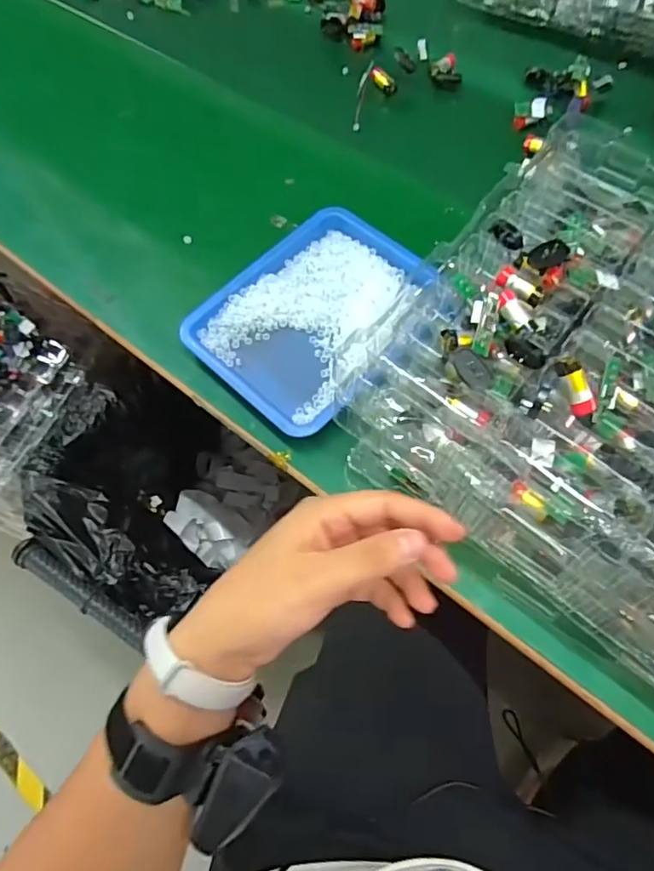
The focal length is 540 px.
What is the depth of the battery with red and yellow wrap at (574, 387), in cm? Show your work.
Edges: (566, 358), (588, 418)
True span ≈ 4.1 cm
Apparent span = √((588 - 566)² + (418 - 358)²) = 64 px
Distance = focal length × true span / apparent span = 540 × 4.1 / 64 = 34.6 cm
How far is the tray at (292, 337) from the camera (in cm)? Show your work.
Edges: (377, 231), (237, 394)
True span ≈ 20.8 cm
Apparent span = √((377 - 237)² + (394 - 231)²) = 215 px
Distance = focal length × true span / apparent span = 540 × 20.8 / 215 = 52.2 cm
